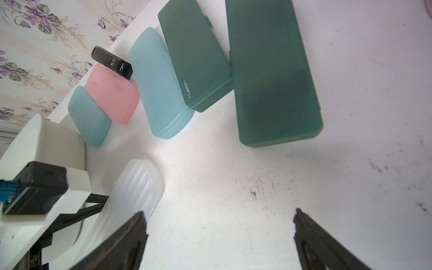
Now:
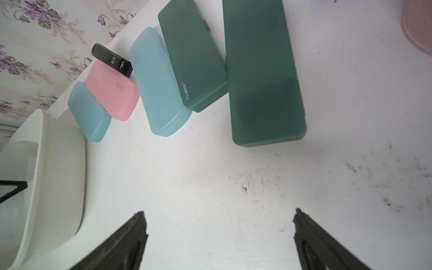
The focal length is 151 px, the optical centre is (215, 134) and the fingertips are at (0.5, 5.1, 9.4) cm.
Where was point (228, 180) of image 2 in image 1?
[234, 184]
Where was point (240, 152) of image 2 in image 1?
[247, 154]
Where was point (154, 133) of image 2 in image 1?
[155, 136]
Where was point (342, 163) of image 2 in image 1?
[364, 162]
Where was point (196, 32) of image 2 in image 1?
[198, 29]
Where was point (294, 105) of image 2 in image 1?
[307, 100]
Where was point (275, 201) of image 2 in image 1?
[288, 206]
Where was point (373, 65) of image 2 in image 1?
[396, 53]
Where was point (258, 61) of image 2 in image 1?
[265, 54]
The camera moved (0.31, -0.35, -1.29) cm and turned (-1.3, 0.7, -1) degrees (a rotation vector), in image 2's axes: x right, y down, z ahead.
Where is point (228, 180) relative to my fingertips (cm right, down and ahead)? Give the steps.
In image 1: (234, 184)
Lens distortion: small
Without the rotation = (234, 184) rotated by (1.3, -0.7, 1) degrees = (231, 180)
Parallax in x = 231 − 228 = 3 px, too small to triangulate
Depth by eye ≈ 17.5 cm
Right of the camera ≈ 1.4 cm
Down from the camera ≈ 5.0 cm
From the fingertips = (right, down, depth) − fingertips = (1.4, 5.0, 17.5) − (0.5, 5.1, 9.4) = (0.9, -0.1, 8.1) cm
If I closed now, would that point be between the fingertips? no
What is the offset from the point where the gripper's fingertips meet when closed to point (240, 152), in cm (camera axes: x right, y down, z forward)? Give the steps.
In image 1: (247, 154)
Lens distortion: small
Without the rotation = (247, 154) rotated by (1.3, -0.7, 1) degrees = (245, 151)
Parallax in x = 245 − 240 = 5 px, too small to triangulate
Depth by eye ≈ 17.5 cm
Right of the camera = (x − centre x) × depth ÷ focal length = (240 − 215) × 17.5 ÷ 151 = 2.9 cm
Down from the camera = (y − centre y) × depth ÷ focal length = (152 − 134) × 17.5 ÷ 151 = 2.1 cm
From the fingertips = (right, down, depth) − fingertips = (2.9, 2.1, 17.5) − (0.5, 5.1, 9.4) = (2.4, -3.0, 8.1) cm
If I closed now, would that point be between the fingertips? no
